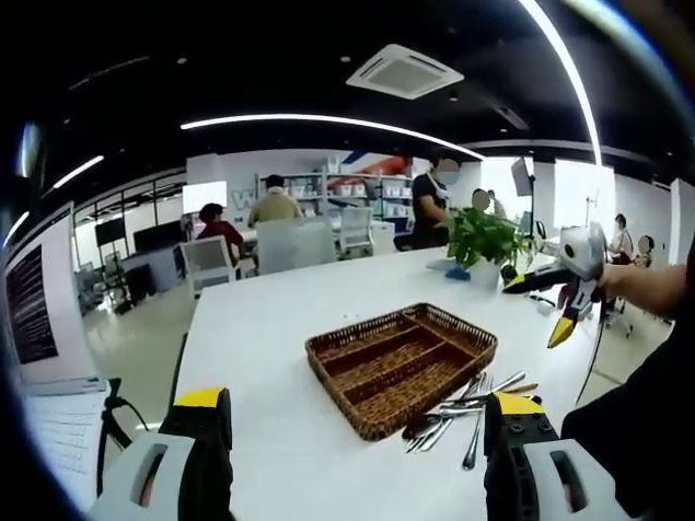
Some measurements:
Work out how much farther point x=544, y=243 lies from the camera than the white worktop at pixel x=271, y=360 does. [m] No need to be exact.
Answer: ~1.82 metres
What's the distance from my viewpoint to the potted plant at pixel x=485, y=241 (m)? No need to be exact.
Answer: ~0.74 metres
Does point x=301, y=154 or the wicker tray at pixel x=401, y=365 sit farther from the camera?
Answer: point x=301, y=154
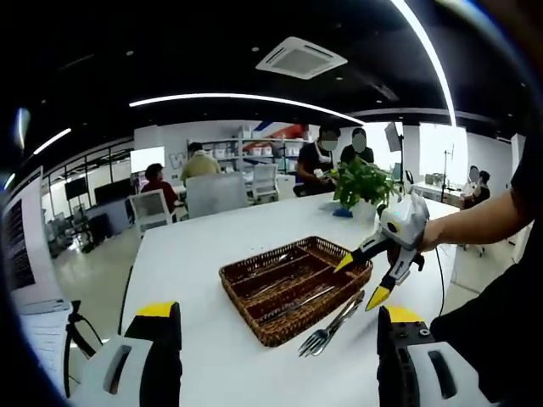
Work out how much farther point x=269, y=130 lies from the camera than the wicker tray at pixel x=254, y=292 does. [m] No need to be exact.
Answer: ~4.85 metres
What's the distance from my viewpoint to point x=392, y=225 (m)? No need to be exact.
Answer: ~0.26 metres
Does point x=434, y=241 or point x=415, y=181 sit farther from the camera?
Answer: point x=415, y=181
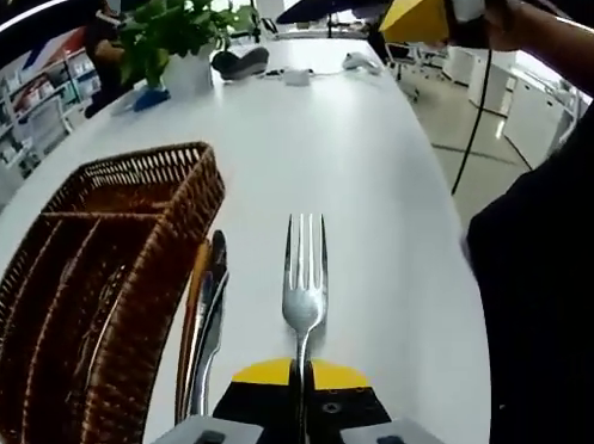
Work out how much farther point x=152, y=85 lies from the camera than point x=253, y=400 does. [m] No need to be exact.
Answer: ~0.43 metres
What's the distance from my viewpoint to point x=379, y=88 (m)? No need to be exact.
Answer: ~0.46 metres
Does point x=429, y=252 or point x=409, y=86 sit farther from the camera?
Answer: point x=409, y=86
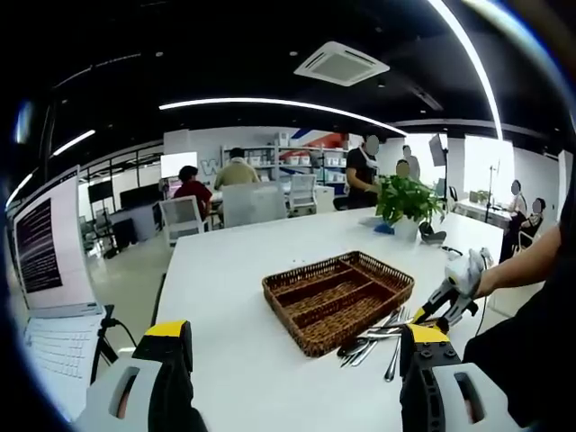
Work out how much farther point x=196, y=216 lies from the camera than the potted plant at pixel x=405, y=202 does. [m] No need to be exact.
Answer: ~0.95 metres
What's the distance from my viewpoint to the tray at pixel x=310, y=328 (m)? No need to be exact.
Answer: ~0.37 metres
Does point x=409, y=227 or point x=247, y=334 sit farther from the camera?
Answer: point x=409, y=227
